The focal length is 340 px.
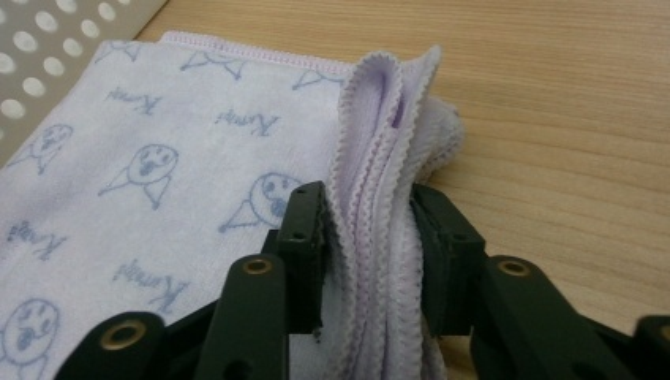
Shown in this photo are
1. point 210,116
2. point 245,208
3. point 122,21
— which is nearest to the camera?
point 245,208

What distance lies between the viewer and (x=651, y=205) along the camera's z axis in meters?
0.099

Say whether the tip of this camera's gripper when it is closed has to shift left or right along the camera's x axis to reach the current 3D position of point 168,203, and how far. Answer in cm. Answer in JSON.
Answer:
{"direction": "left", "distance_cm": 5.6}

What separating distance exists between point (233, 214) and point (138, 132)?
56mm

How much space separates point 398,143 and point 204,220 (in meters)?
0.055

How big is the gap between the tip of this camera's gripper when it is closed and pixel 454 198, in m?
0.031

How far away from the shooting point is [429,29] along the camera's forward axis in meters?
0.157

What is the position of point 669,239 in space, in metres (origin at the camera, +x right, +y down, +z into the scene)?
(0.092, 0.014, 0.094)

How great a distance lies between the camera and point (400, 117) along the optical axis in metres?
0.089

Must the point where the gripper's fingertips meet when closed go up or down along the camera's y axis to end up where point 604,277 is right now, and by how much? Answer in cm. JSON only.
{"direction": "down", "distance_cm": 1.7}

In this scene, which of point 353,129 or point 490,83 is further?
point 490,83

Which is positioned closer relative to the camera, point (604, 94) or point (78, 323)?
point (78, 323)

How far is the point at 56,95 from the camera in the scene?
184 mm

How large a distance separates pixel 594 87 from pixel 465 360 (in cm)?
10.8

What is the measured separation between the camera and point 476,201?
112 millimetres

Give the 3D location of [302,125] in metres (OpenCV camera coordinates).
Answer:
(-0.009, -0.019, 0.102)

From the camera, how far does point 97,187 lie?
12.2 cm

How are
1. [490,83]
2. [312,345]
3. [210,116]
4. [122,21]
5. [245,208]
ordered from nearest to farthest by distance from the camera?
[312,345]
[245,208]
[210,116]
[490,83]
[122,21]

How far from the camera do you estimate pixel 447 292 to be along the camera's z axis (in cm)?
6.7

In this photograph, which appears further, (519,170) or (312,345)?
(519,170)

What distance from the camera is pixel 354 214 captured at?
8.1cm

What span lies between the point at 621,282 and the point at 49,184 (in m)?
0.185

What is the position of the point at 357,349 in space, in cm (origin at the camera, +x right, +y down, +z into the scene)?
(0.5, 3.1, 6.8)

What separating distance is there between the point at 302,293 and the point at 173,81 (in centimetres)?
11.2

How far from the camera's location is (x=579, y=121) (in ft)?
0.385

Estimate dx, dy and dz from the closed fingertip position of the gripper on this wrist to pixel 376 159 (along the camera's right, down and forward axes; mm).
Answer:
(2, -14, -28)

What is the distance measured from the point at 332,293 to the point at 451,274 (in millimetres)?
25
